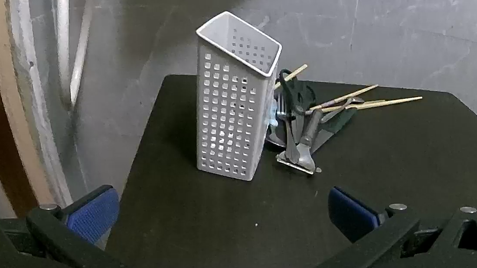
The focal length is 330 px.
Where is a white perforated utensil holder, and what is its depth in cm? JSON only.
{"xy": [235, 102], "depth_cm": 33.2}
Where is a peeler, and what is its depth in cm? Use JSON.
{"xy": [300, 154], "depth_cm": 41.2}
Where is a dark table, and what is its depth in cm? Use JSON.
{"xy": [371, 171], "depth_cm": 40.1}
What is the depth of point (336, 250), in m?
0.287
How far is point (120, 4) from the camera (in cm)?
58.0
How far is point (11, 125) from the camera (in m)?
0.539
